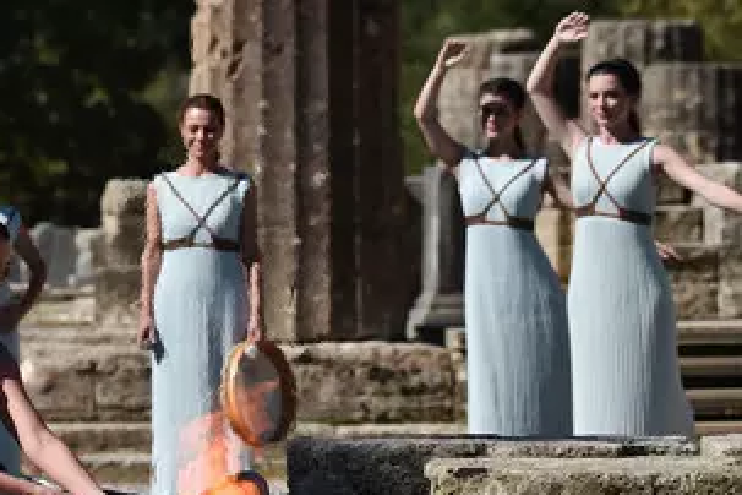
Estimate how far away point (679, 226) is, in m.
23.875
